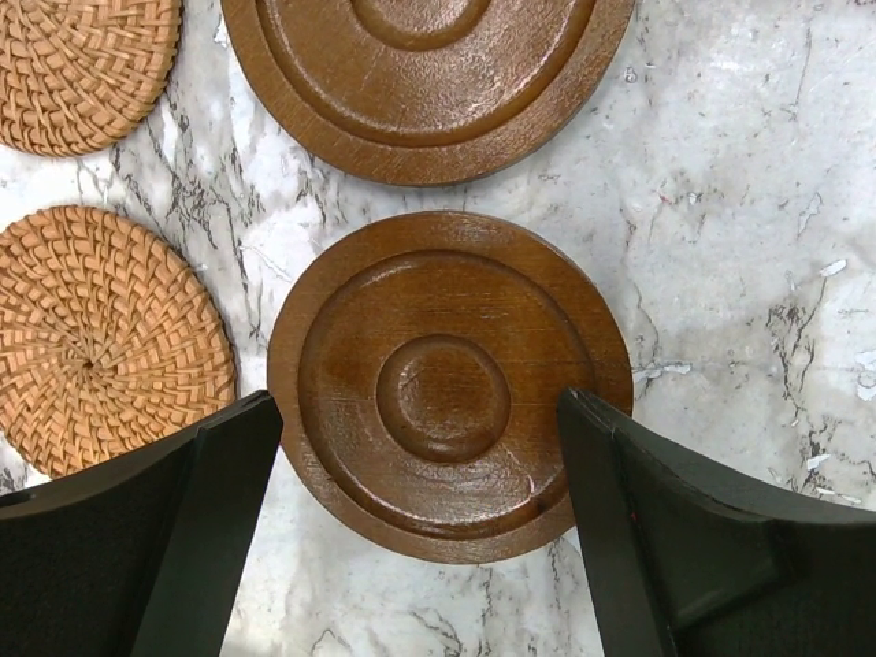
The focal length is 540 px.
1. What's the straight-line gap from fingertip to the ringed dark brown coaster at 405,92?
3.3in.
